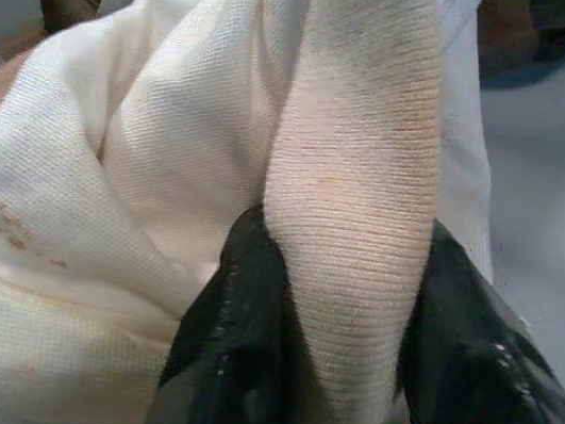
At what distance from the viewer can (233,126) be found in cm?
9.5

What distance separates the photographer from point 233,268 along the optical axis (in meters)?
0.065

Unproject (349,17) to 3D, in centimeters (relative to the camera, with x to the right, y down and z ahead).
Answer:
(1.1, -3.3, 7.0)

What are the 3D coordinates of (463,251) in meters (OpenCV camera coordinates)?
(0.028, 0.006, 0.064)

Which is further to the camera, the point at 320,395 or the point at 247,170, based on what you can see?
the point at 247,170

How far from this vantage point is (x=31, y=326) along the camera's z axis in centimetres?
7.9

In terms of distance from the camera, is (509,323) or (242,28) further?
(242,28)

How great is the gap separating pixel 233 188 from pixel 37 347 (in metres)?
0.047

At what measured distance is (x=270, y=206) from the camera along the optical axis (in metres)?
0.076

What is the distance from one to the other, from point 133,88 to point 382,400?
84mm

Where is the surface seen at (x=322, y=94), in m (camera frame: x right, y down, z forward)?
(0.007, -0.021, 0.077)

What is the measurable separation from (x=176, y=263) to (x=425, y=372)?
52 mm

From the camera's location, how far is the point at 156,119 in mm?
93

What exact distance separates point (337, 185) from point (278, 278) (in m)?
0.018

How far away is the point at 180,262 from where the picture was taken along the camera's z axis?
0.089m

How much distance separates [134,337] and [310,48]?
0.206 feet

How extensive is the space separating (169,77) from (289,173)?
0.132 ft

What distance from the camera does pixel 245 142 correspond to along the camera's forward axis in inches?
3.69

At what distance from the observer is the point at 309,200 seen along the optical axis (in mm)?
72

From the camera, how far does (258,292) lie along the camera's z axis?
61 millimetres
